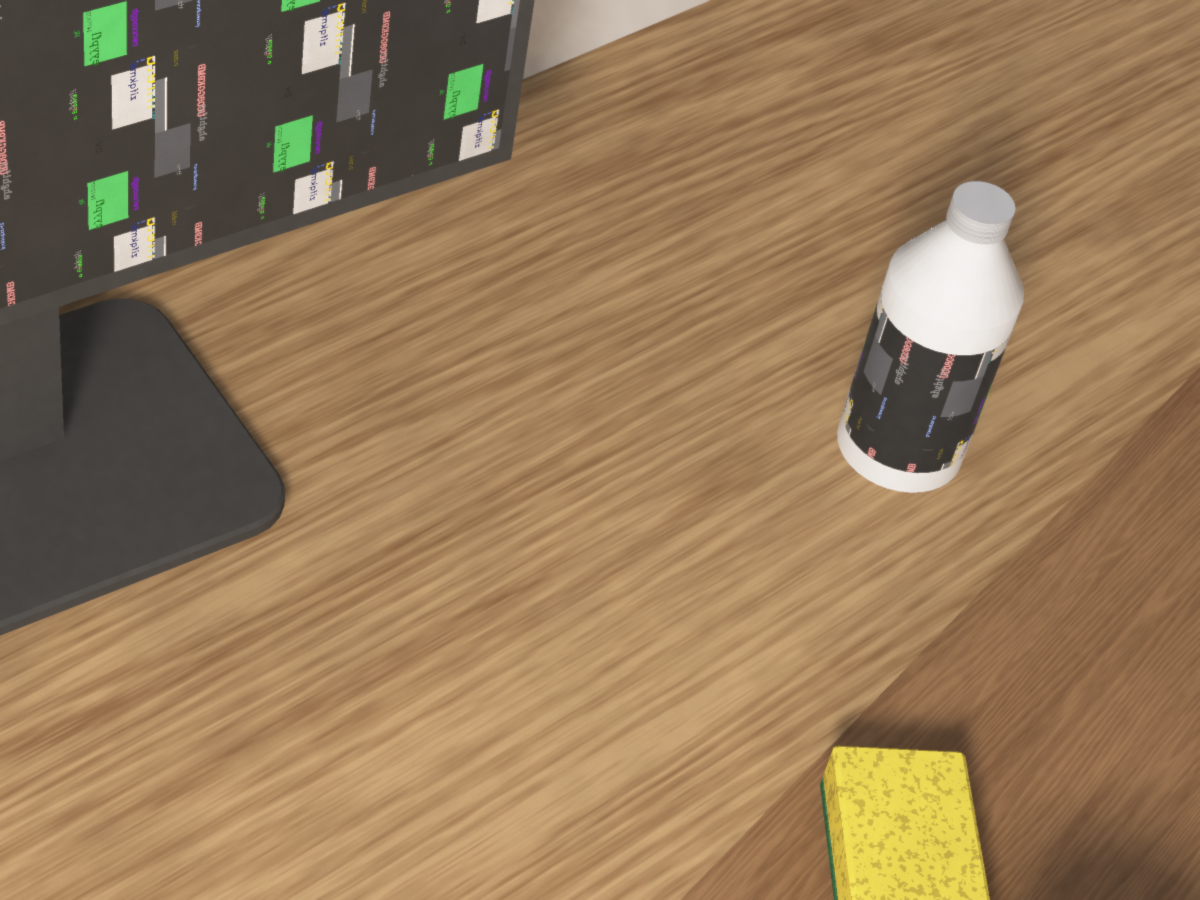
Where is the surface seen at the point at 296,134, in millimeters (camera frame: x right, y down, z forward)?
(-138, -144, 1068)

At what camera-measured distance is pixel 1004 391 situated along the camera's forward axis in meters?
1.266

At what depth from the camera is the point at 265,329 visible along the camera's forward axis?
1219mm

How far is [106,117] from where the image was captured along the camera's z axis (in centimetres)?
99.4

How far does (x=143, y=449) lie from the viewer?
1.139 m

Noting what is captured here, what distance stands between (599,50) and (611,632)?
0.444 metres

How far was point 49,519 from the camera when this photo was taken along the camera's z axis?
110.2cm

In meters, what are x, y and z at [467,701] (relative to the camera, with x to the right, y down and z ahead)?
(-0.061, 0.116, 1.078)

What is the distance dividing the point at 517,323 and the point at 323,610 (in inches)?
8.75

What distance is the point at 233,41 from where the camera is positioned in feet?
3.299

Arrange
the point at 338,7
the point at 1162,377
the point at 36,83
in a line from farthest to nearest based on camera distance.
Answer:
1. the point at 1162,377
2. the point at 338,7
3. the point at 36,83

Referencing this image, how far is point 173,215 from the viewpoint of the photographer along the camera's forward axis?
105.8cm

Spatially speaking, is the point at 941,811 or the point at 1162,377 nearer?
the point at 941,811

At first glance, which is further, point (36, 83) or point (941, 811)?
point (941, 811)

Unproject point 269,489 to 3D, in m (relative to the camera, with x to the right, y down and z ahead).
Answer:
(-0.160, 0.019, 1.133)

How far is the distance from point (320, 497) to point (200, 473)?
59mm

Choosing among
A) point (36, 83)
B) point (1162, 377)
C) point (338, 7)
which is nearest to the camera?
point (36, 83)

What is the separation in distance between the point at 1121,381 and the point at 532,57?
390 millimetres

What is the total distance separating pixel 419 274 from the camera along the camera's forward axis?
1263 mm

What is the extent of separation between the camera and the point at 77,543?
1095mm

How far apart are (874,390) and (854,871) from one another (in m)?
0.269

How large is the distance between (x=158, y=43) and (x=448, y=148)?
191mm

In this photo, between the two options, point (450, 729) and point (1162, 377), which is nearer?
point (450, 729)
